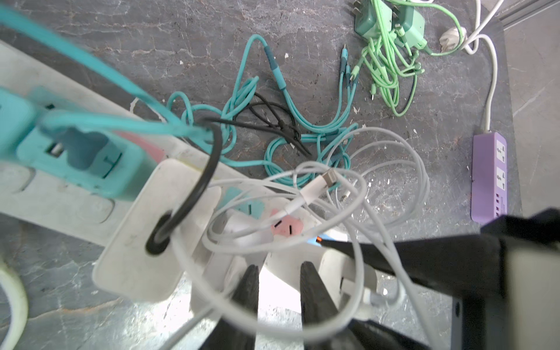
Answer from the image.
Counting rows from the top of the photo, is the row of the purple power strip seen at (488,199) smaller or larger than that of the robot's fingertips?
Smaller.
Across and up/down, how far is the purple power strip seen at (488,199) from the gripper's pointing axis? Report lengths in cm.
Right by 37.0 centimetres and down by 11.7 centimetres.
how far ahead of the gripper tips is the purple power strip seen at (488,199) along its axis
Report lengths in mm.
Approx. 216 millimetres.
